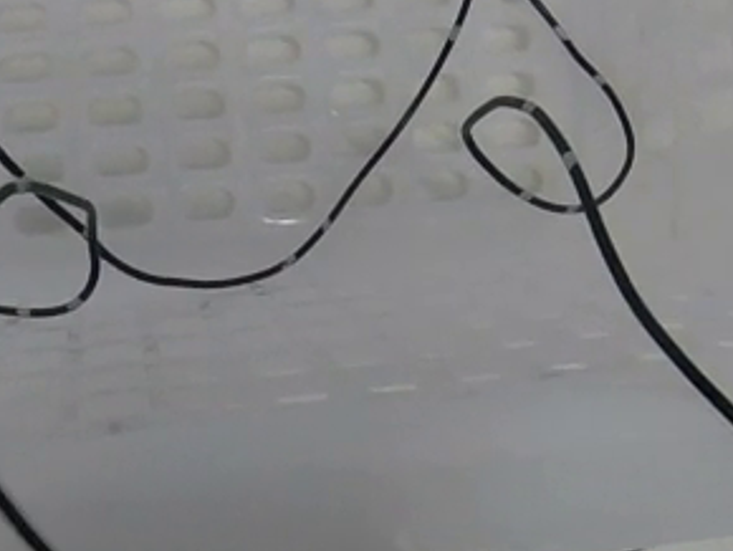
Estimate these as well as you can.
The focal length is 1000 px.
Query: Estimate how far from the lens the spot at column 173, row 446 is.
Result: Around 9.3 cm.
Query: Determine whether the spot at column 266, row 468 is positioned farther from the camera than the spot at column 130, row 208. Yes or no?
Result: no
Query: Is the spot at column 529, row 428 less than 7 cm out from the lens? Yes or no?
Result: no
